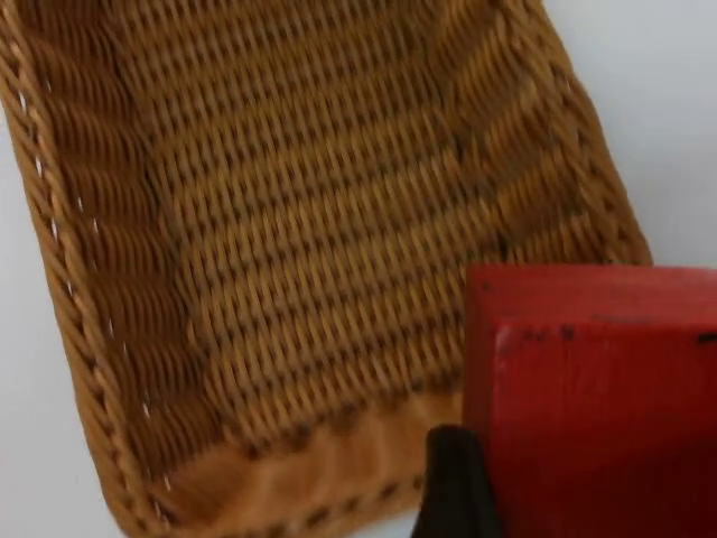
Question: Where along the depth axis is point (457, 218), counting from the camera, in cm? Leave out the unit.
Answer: 28.9

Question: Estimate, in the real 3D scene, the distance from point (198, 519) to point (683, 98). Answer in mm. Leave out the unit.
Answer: 267

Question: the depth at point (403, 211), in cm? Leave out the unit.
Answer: 29.0

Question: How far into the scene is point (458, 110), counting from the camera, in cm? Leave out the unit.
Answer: 29.0

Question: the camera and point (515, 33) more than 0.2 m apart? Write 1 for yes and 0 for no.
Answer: 1

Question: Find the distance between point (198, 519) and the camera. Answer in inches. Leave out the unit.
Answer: 8.8

